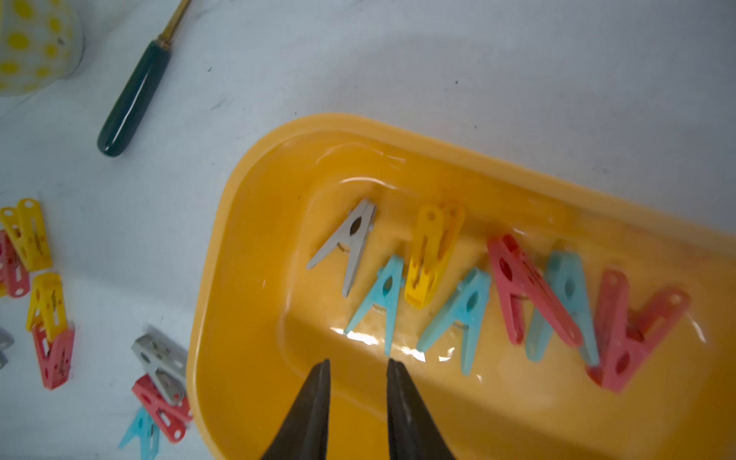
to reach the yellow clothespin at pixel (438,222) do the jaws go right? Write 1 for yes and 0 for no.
1
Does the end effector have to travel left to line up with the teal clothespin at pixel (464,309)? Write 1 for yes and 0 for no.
0
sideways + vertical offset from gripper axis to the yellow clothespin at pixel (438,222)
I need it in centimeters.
It's 4 cm right and 3 cm up in the gripper's frame.
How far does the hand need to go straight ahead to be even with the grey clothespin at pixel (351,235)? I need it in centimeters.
8 cm ahead.
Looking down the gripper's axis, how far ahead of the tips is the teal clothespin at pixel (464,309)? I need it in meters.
0.05 m along the approach axis.
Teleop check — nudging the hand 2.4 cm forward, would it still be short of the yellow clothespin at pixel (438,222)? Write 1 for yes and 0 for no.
1
